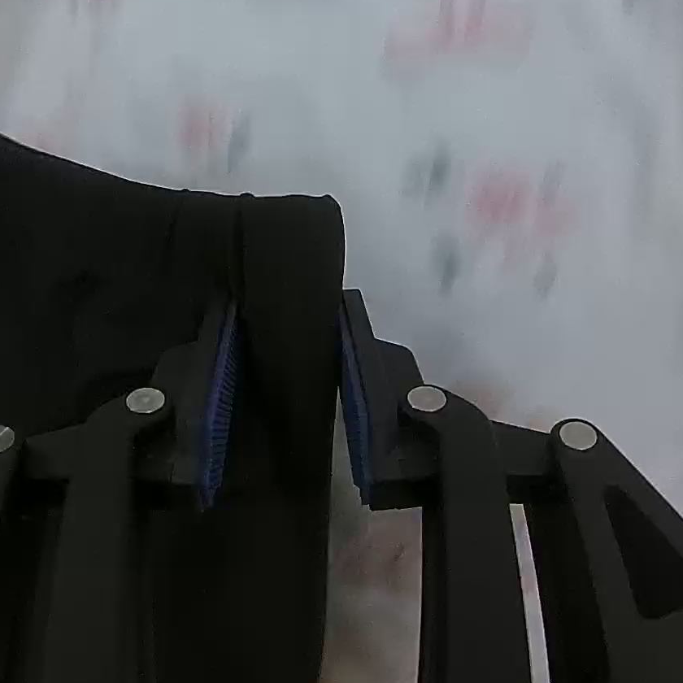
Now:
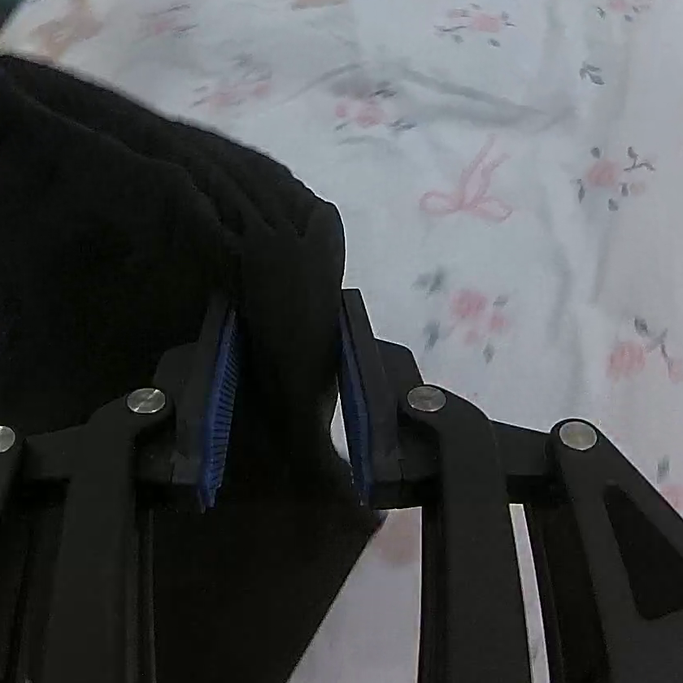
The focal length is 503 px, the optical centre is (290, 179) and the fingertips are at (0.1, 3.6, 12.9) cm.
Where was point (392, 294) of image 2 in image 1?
[373, 202]
